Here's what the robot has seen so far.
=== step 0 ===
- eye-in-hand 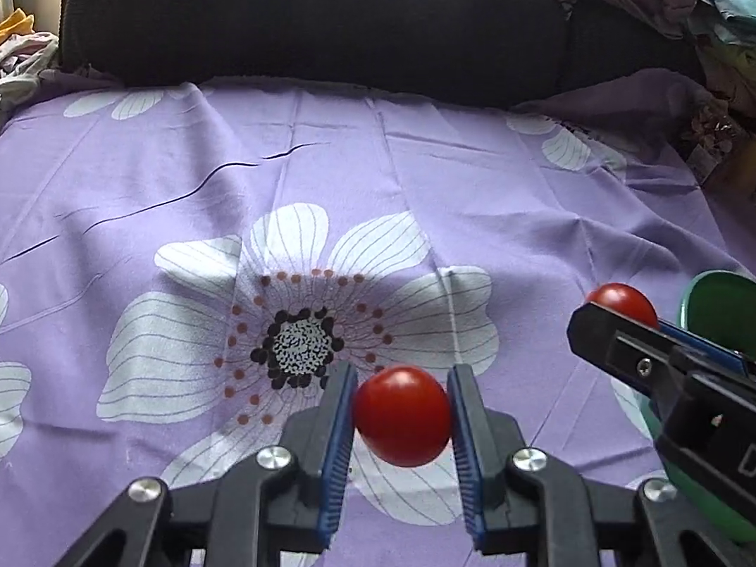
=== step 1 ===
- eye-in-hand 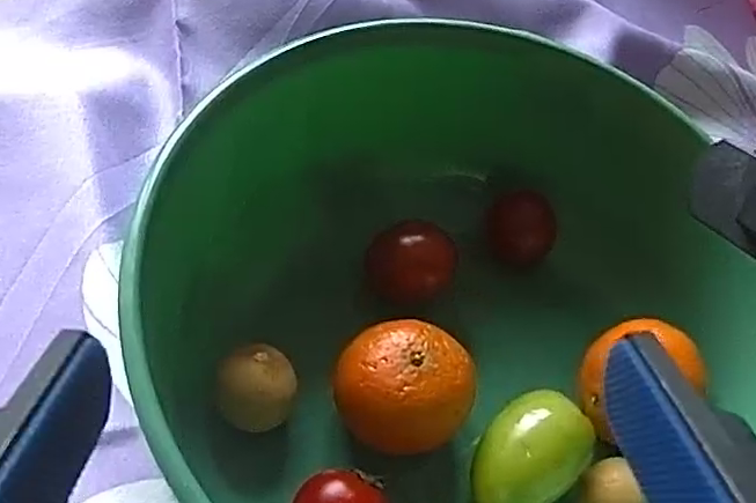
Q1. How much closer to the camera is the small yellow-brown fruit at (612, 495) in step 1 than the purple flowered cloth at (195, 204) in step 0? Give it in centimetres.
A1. 11.3 centimetres

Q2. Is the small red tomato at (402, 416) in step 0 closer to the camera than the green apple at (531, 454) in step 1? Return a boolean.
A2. true

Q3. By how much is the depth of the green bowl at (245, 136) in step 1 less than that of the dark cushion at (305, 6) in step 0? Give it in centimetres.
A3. 24.5 centimetres

